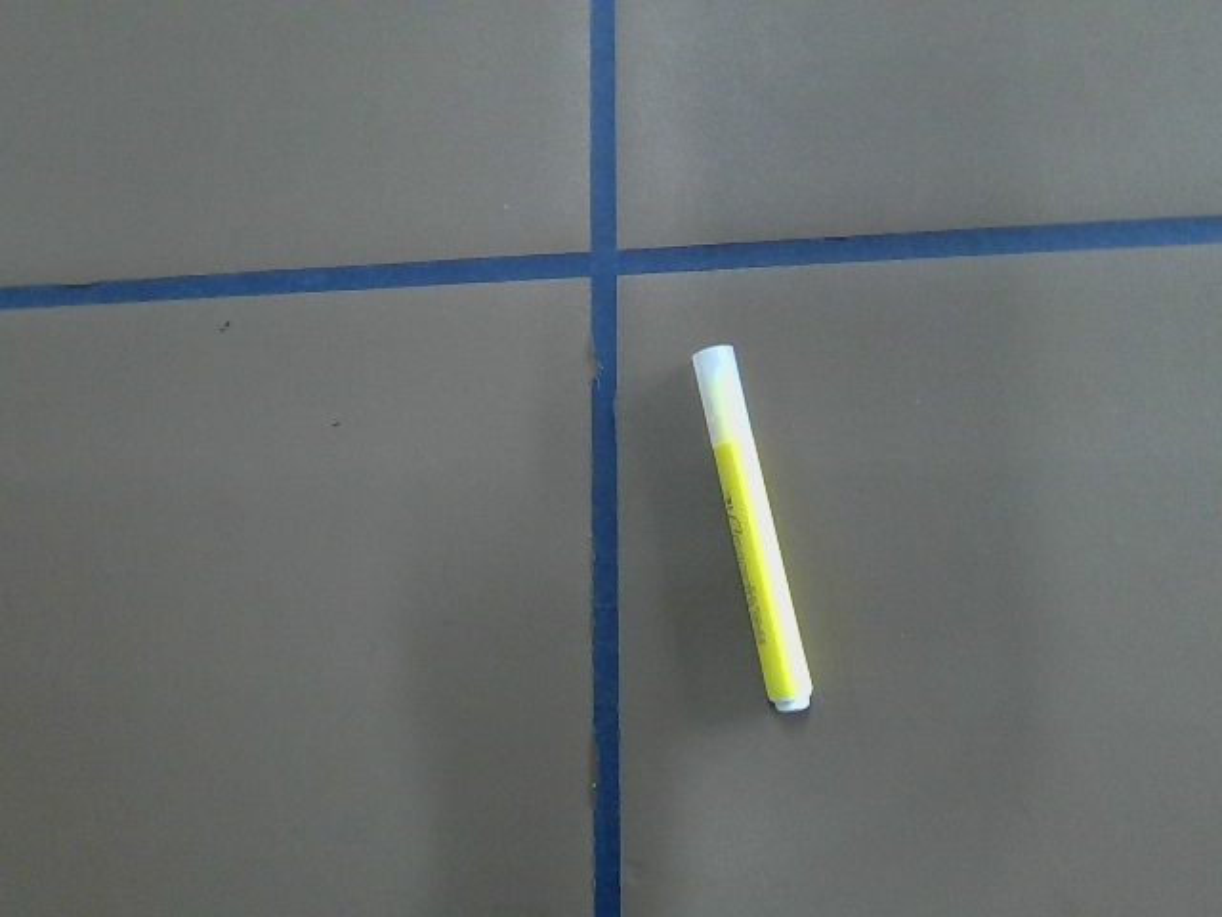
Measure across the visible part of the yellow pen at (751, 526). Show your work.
Real size ~ 13.2 cm
Opposite edges: (711, 349), (794, 710)
Size in the image = sqrt((794 - 711)**2 + (710 - 349)**2) = 370 px
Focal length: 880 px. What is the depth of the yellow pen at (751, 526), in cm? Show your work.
Distance from the camera = focal length * real size / size in the image = 880 * 13.2 / 370 = 31.4 cm
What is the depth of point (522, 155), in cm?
35.5
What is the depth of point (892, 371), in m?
0.33
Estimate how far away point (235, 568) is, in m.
0.36
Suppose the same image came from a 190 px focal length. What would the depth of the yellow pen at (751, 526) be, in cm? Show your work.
Distance from the camera = focal length * real size / size in the image = 190 * 13.2 / 370 = 6.8 cm
